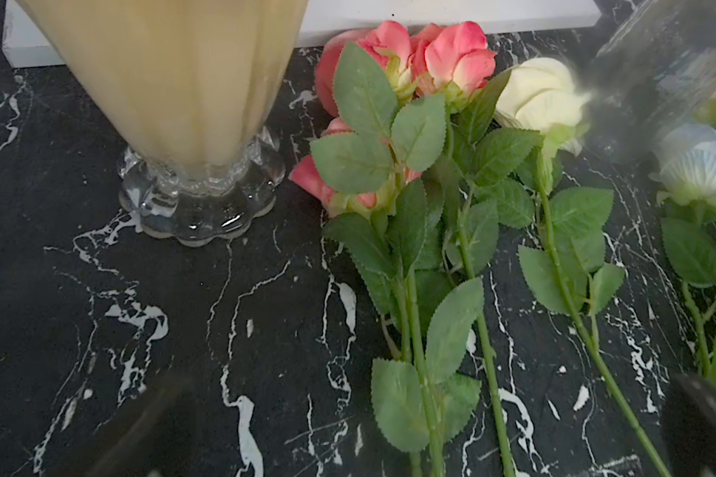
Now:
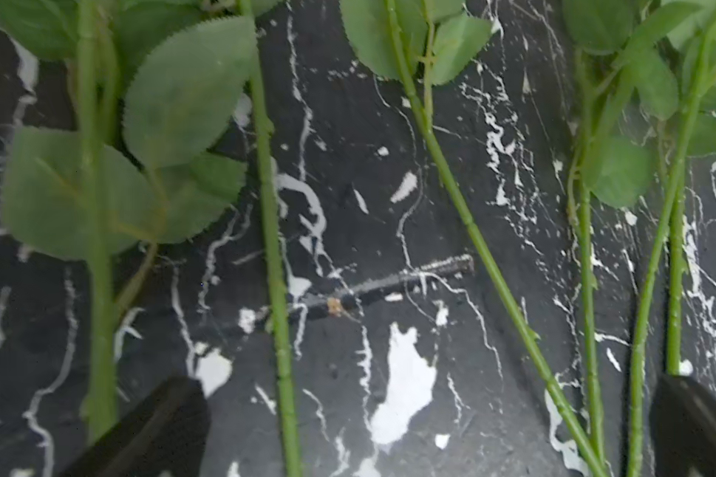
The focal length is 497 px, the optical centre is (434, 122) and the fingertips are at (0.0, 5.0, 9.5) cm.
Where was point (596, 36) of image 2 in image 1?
[696, 273]
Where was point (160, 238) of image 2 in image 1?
[438, 438]
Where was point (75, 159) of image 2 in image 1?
[409, 381]
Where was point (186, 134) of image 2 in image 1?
[446, 360]
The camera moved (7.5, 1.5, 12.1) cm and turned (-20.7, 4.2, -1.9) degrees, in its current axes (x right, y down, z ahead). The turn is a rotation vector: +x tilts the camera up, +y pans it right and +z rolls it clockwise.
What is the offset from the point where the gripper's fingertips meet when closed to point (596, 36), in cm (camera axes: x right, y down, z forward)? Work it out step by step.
Same point in image 1: (696, 273)
Lens distortion: small, but non-square pixels can throw off triangulation
Estimated depth: about 26.0 cm
Right of the camera: about 8.5 cm
Down from the camera: about -4.2 cm
From the fingertips = (right, down, depth) - fingertips = (8.5, -4.2, 26.0) - (0.0, 5.0, 9.5) = (8.5, -9.2, 16.5) cm
Is that point where the fingertips would close? no
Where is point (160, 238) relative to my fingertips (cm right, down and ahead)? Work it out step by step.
Same point in image 1: (438, 438)
Lens distortion: small
Corrected for the turn = (438, 438) rotated by (20.7, -4.2, 1.9) degrees = (397, 225)
Shift in x = 397 - 160 = 237 px
Pixels from centre = 397 - 434 = -37 px
Depth = (focal length * move right - pixels from centre * move ahead) / shift = (497 * 7.5 - (-37) * 12.1) / 237 = (3727.5 - (-447.7)) / 237 = 4175.2 / 237 = 17.6 cm
Right of the camera: about -9.7 cm
Down from the camera: about 3.8 cm
From the fingertips = (right, down, depth) - fingertips = (-9.7, 3.8, 17.6) - (0.0, 5.0, 9.5) = (-9.7, -1.2, 8.1) cm
Is that point where the fingertips would close? no
